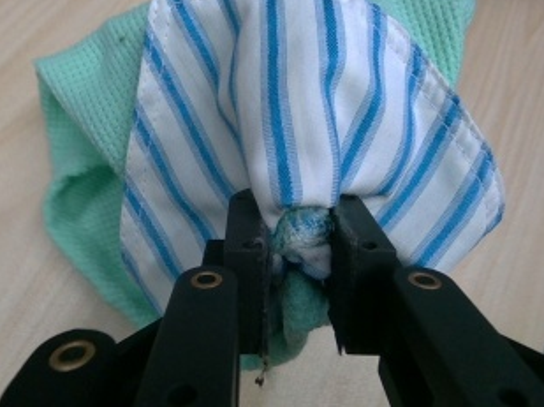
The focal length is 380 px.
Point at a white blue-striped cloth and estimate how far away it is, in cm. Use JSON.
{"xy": [298, 106], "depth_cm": 9.1}
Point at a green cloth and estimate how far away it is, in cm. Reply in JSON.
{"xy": [88, 76], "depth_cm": 12.5}
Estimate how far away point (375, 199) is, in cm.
10.4
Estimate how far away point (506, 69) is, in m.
0.21
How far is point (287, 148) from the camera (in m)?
0.09
